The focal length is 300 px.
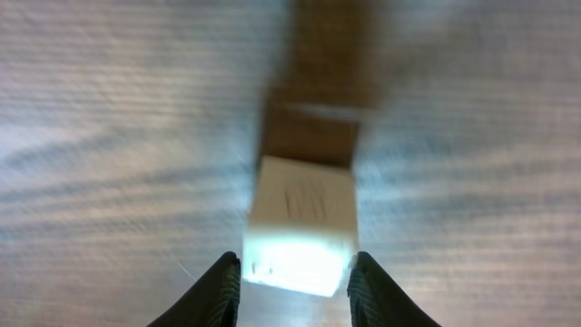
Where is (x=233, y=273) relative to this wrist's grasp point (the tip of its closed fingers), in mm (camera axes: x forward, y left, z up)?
(-14, 15, 3)

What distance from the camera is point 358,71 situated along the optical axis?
0.08m

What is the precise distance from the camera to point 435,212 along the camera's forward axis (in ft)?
0.35

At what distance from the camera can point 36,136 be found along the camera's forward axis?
10.6cm

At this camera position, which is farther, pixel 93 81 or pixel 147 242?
pixel 147 242

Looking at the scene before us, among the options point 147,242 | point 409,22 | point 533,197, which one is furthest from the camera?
point 147,242

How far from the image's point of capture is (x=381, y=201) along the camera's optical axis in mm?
106

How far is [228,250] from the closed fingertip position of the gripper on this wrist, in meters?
0.04

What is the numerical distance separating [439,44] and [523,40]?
0.02m

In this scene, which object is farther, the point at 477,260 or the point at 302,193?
the point at 477,260

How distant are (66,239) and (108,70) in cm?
9.5

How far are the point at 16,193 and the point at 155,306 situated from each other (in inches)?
3.46

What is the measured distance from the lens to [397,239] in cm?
11.6

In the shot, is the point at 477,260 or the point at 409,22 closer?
the point at 409,22

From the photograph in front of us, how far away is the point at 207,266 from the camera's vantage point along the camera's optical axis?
13.8cm

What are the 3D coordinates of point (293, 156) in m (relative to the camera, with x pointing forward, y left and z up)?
(0.100, -0.001, 0.003)

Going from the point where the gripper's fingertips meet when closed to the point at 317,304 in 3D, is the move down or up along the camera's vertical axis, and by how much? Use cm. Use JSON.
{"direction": "down", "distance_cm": 3.6}

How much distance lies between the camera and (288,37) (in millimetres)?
79

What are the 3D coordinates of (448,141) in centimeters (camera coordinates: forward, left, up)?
(9.1, -4.8, 0.7)

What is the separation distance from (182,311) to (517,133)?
10.2 centimetres

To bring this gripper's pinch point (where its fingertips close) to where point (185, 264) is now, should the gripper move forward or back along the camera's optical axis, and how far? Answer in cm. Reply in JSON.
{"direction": "forward", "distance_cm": 4.4}

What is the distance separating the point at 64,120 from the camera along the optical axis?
0.10 meters

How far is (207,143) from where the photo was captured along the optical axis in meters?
0.10

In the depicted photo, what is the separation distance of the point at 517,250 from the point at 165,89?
140 mm

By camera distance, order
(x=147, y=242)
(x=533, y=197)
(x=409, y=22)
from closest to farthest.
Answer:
1. (x=409, y=22)
2. (x=533, y=197)
3. (x=147, y=242)

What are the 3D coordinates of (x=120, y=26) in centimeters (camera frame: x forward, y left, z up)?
(8.2, 4.8, 3.9)

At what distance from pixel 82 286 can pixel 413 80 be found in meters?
0.19
